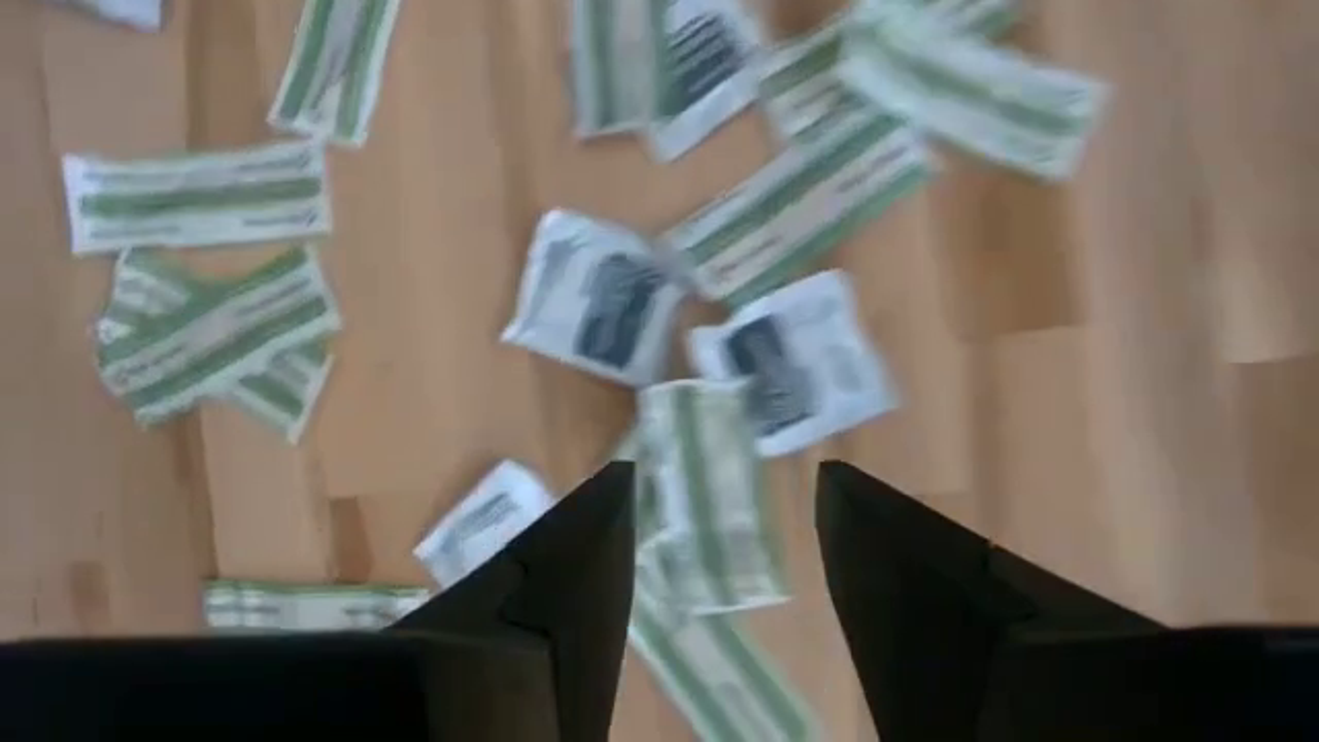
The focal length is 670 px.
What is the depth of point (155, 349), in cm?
23.5
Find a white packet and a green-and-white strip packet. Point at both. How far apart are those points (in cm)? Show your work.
White packet: pixel (790, 341), depth: about 22.0 cm
Green-and-white strip packet: pixel (322, 110), depth: about 23.2 cm
Offset in the image plane: about 18.1 cm
Depth offset = 23.2 - 22.0 = 1.2 cm
Distance = sqrt(offset in the image plane^2 + depth offset^2) = sqrt(18.1^2 + 1.2^2) = 18.1 cm
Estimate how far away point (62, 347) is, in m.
0.24
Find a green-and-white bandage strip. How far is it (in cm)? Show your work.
Pixel: (831, 184)
Edge pixels: (693, 280), (912, 130)
Span in pixels = sqrt((912 - 693)^2 + (280 - 130)^2) = 265 px
True span: about 8.7 cm
Depth = focal length * true span / span in pixels = 670 * 8.7 / 265 = 22.0 cm
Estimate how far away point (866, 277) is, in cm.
22.0
